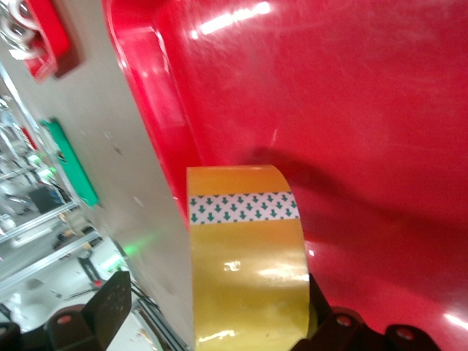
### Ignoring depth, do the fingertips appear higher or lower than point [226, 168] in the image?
Lower

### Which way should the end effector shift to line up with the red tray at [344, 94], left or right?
Right

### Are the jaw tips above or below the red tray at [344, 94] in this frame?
Below

